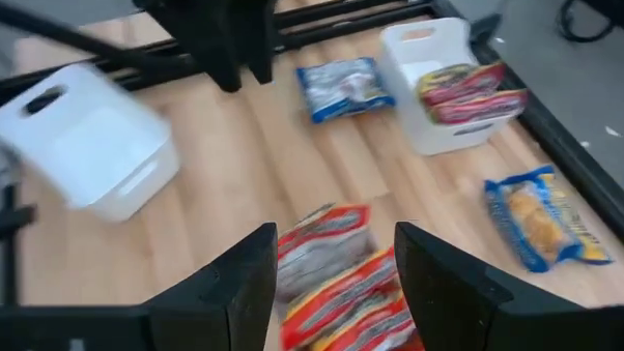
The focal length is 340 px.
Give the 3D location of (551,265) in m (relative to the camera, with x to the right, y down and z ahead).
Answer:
(0.289, 0.108, 0.404)

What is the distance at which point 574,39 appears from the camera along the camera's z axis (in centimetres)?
189.0

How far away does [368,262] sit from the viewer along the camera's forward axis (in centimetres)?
31.1

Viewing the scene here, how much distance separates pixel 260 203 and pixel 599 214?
0.47 metres

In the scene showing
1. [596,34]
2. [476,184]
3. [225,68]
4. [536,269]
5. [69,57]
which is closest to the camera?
[225,68]

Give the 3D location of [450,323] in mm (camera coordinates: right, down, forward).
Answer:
(31, 33, 74)

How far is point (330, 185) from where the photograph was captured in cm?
46.9

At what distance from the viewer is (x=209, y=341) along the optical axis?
0.05m

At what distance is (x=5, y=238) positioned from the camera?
1.351 feet

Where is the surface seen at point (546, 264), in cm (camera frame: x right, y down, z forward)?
(27.6, 10.5, 39.4)

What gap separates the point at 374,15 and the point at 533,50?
1.69 m

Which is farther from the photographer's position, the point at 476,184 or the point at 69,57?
the point at 69,57

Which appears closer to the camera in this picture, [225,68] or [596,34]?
[225,68]

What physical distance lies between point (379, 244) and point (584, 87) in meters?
1.93

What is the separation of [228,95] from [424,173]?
0.32 m

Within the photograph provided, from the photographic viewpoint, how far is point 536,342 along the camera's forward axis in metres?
0.05

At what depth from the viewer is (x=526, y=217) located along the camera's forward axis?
0.41 meters

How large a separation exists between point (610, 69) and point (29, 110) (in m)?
2.44

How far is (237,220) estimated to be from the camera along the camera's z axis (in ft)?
1.44

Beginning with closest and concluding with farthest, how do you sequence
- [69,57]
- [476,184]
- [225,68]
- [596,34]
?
[225,68]
[476,184]
[69,57]
[596,34]

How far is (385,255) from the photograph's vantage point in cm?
31.4

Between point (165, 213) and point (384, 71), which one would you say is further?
point (384, 71)

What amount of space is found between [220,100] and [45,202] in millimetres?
275
